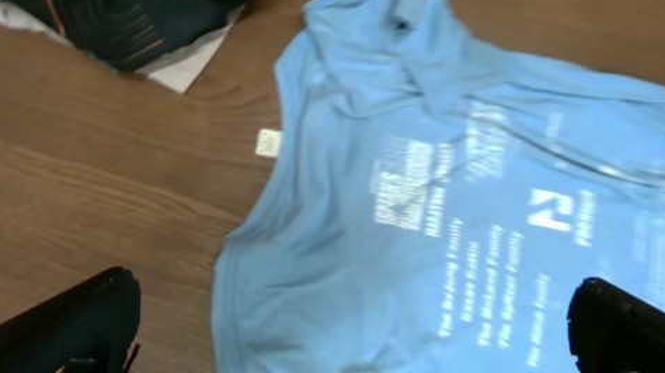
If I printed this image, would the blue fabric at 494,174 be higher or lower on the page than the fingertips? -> The blue fabric at 494,174 is higher in the image.
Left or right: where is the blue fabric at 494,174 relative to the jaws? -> Should be right.
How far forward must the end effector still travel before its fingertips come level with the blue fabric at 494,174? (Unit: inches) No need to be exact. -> 13in more.
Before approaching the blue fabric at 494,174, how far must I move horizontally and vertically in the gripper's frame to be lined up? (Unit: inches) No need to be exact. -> You'd move 6in to the right and 7in down.
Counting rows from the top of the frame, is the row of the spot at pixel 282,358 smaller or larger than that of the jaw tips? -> The row number is larger for the spot at pixel 282,358.
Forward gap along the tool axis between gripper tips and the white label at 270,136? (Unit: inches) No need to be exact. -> Roughly 13in.
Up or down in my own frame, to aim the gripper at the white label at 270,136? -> Shift down.
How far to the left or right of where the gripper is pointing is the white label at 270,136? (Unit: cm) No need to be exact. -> Estimate: 9cm to the left.
